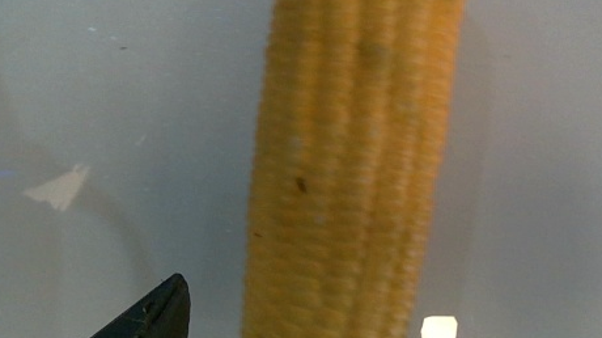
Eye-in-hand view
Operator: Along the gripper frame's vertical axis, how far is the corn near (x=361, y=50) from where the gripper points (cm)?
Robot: 3.5 cm up
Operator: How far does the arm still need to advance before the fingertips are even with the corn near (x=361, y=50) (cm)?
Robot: 4.3 cm
